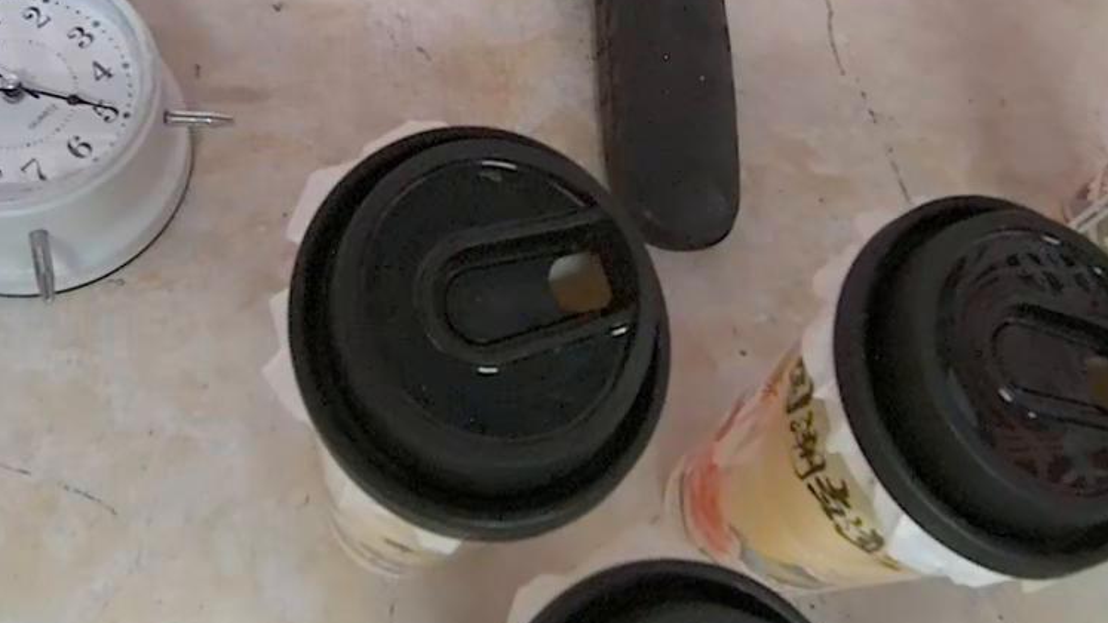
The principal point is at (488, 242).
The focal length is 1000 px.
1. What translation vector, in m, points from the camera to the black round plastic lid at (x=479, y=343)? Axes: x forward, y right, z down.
(0.212, -0.006, 0.020)
